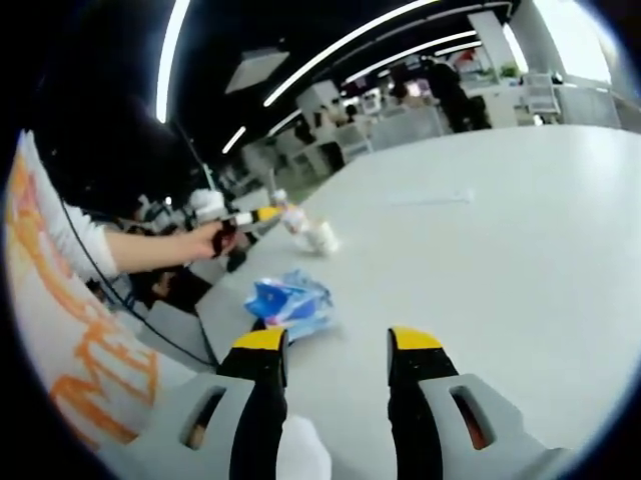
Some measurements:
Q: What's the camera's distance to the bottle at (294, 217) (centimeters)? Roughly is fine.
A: 52 cm.
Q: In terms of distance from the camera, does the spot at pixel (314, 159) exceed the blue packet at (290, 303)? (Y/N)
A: Y.
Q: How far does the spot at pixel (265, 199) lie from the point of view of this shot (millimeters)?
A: 2194 mm.
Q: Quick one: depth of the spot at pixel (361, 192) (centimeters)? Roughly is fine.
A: 73 cm.
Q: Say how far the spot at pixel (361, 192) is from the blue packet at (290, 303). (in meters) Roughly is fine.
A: 0.51 m.
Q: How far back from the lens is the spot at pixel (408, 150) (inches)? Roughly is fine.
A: 35 in.
